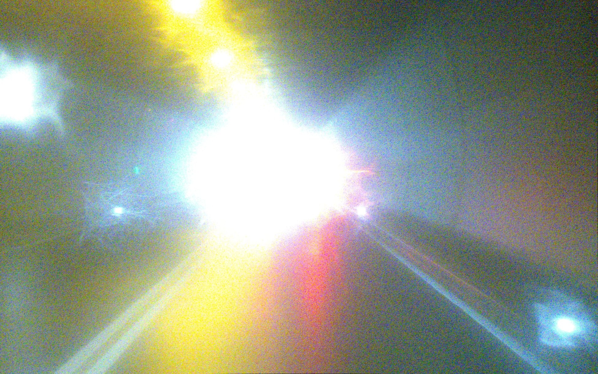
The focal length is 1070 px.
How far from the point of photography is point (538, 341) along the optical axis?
30.5 ft

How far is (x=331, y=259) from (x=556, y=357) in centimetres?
1860

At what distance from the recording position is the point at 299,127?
26.8 metres

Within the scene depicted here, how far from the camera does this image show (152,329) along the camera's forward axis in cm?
981

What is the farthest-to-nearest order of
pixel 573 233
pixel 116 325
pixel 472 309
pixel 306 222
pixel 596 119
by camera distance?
1. pixel 306 222
2. pixel 573 233
3. pixel 596 119
4. pixel 472 309
5. pixel 116 325

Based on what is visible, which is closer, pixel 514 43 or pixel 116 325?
pixel 116 325

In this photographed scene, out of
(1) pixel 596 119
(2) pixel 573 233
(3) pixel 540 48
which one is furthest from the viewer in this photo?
(3) pixel 540 48

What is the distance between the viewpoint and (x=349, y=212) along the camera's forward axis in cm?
2675

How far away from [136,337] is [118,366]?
1.49m

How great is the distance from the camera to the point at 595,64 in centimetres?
1276

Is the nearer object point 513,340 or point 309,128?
point 513,340

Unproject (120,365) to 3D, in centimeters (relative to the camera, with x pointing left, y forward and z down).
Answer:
(134, 809, 137)

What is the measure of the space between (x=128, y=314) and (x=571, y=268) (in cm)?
565

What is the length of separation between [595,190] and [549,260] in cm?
192

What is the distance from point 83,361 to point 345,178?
1866cm

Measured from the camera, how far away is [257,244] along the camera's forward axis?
2674 cm

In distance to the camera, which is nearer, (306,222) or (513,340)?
(513,340)

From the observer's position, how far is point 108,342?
9066 mm

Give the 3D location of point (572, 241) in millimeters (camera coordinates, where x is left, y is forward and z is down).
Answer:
(-3464, 13418, 725)

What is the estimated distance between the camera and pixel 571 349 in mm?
8394

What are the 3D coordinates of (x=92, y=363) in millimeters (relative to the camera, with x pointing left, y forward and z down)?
(1532, 7976, 1339)

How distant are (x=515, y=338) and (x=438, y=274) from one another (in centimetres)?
553

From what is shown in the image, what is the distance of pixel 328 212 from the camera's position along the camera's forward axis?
87.8 feet
